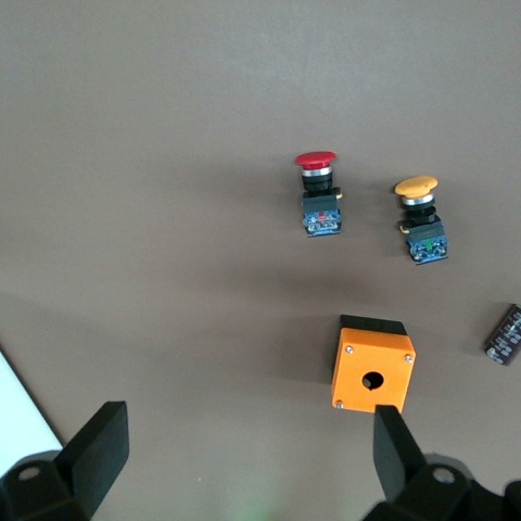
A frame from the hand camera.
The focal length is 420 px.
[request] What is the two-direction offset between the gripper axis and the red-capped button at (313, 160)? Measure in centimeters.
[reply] Right: 4.1 cm, up: 12.6 cm
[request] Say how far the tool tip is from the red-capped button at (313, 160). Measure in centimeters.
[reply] Roughly 27.0 cm
